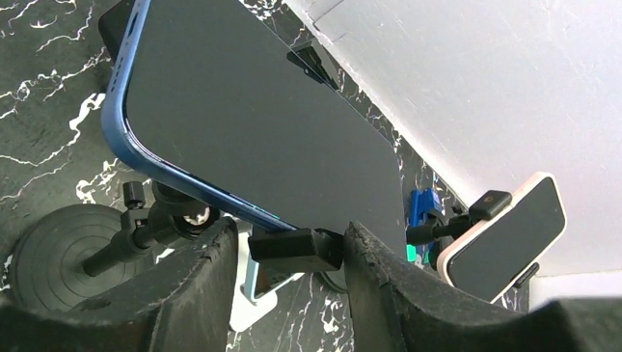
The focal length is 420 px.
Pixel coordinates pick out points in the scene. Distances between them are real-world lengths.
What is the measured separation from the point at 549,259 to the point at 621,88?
45.9 cm

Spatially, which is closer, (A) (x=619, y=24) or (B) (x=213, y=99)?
(B) (x=213, y=99)

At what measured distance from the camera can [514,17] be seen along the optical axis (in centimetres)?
57.7

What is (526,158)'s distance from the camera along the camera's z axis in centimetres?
74.9

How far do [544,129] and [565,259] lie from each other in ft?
1.249

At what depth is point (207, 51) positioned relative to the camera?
11.6cm

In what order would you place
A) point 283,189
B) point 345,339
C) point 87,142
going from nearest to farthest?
1. point 283,189
2. point 87,142
3. point 345,339

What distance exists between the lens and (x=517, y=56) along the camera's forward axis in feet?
2.023

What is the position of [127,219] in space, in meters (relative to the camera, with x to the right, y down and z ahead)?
(-0.109, 0.026, 0.244)

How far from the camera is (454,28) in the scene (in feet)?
2.006

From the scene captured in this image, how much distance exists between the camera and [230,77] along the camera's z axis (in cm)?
12.1

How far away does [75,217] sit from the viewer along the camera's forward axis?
0.352m

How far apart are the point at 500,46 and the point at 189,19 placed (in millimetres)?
605

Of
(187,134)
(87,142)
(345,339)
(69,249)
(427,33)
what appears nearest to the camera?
(187,134)

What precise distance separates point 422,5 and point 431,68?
10.8 centimetres

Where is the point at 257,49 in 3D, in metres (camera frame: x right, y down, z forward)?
(-0.017, -0.041, 0.135)

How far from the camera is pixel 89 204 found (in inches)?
14.30

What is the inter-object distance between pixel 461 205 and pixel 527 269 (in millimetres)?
442

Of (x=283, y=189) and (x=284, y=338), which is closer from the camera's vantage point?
(x=283, y=189)

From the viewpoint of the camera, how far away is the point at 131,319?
61 mm

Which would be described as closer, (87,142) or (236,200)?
(236,200)

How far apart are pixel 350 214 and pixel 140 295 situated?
3.57 inches

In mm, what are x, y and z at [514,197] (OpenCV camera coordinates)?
(187, 20, 390)
